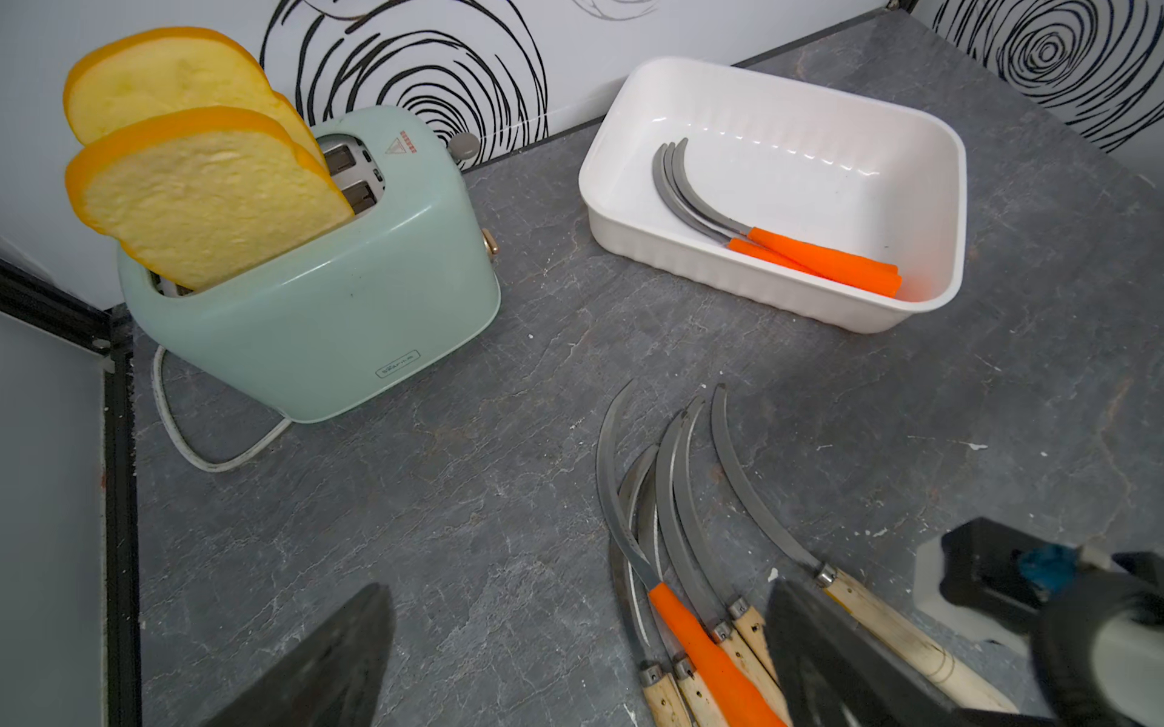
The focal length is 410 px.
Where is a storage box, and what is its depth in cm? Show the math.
Pixel: (944, 188)
Endpoints: (589, 148), (965, 240)
Size in pixels = √((965 − 589)² + (240 − 148)²) = 387 px
Physical size ≈ 35.3 cm
Distance from the camera = focal length × physical size ÷ size in pixels = 410 × 35.3 ÷ 387 = 37.4 cm
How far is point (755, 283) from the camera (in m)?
0.385
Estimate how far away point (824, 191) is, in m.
0.478
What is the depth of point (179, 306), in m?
0.242
